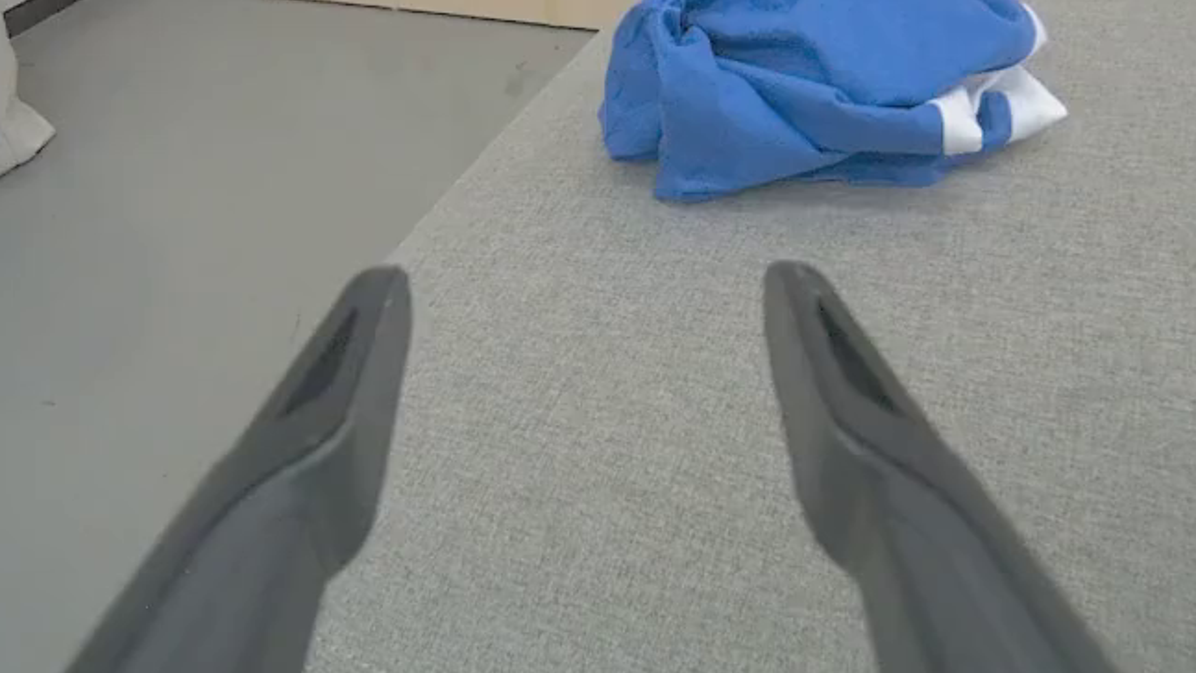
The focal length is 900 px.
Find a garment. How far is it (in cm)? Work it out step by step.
Location: (814, 63)
Endpoints: (605, 73), (1044, 40)
Size in pixels = sqrt((1044 - 605)**2 + (73 - 40)**2) = 440 px
True size ~ 16.0 cm
Depth = focal length * true size / size in pixels = 900 * 16.0 / 440 = 32.7 cm
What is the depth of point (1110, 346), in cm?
27.3
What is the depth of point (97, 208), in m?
1.148
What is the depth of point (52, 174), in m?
1.240
